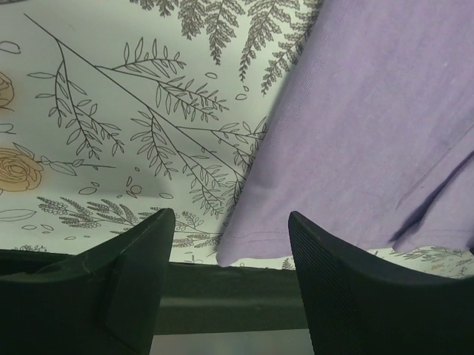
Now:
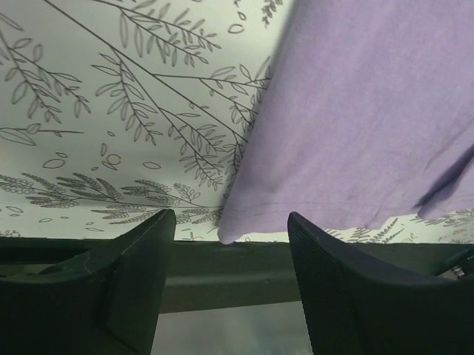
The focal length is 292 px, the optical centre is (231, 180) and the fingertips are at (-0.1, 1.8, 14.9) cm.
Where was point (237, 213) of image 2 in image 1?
[235, 239]
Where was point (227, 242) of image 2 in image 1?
[224, 266]
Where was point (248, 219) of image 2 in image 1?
[244, 245]
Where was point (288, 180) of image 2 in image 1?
[279, 213]
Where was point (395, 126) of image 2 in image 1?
[368, 172]
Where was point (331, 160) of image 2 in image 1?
[315, 197]
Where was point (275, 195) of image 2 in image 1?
[268, 225]
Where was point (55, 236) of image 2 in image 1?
[76, 252]
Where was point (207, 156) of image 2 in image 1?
[212, 190]
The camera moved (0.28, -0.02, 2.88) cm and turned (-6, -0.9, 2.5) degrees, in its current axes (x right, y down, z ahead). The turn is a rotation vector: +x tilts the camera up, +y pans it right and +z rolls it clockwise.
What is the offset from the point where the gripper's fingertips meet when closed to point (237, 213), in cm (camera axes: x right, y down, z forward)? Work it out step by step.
Match in image 1: (235, 239)
Lens distortion: small
With the camera's turn undone = (235, 239) rotated by (6, 0.9, -2.5) degrees = (241, 207)
Parallax in y = 207 − 213 = -6 px, too small to triangulate
Depth by eye ≈ 16.6 cm
Right of the camera = (x − centre x) × depth / focal length = (237 − 231) × 16.6 / 292 = 0.3 cm
Down from the camera = (y − centre y) × depth / focal length = (213 − 180) × 16.6 / 292 = 1.9 cm
Offset = (right, down, depth) − fingertips = (0.3, 1.9, 16.6) − (-0.1, 1.8, 14.9) = (0.4, 0.1, 1.7) cm
Between the fingers? maybe
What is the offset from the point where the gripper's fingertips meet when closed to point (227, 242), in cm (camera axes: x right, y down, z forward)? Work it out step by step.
Match in image 1: (224, 266)
Lens distortion: small
With the camera's turn undone = (224, 266) rotated by (6, 0.9, -2.5) degrees = (232, 234)
Parallax in y = 234 − 242 = -8 px, too small to triangulate
Depth by eye ≈ 18.7 cm
Right of the camera = (x − centre x) × depth / focal length = (227 − 231) × 18.7 / 292 = -0.3 cm
Down from the camera = (y − centre y) × depth / focal length = (242 − 180) × 18.7 / 292 = 4.0 cm
Offset = (right, down, depth) − fingertips = (-0.3, 4.0, 18.7) − (-0.1, 1.8, 14.9) = (-0.2, 2.2, 3.8) cm
Between the fingers? no
